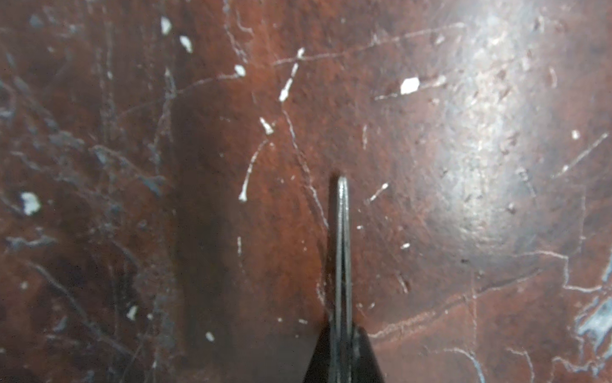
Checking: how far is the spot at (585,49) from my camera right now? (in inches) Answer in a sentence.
From the lens, the spot at (585,49) is about 2.5 inches away.

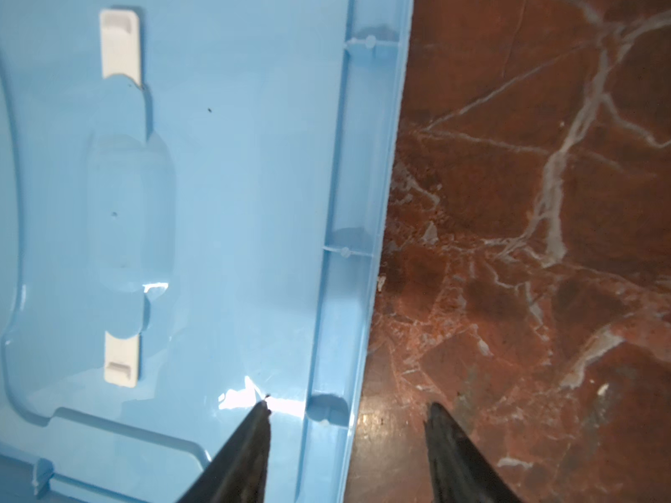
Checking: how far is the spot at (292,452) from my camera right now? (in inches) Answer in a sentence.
From the lens, the spot at (292,452) is about 5.6 inches away.

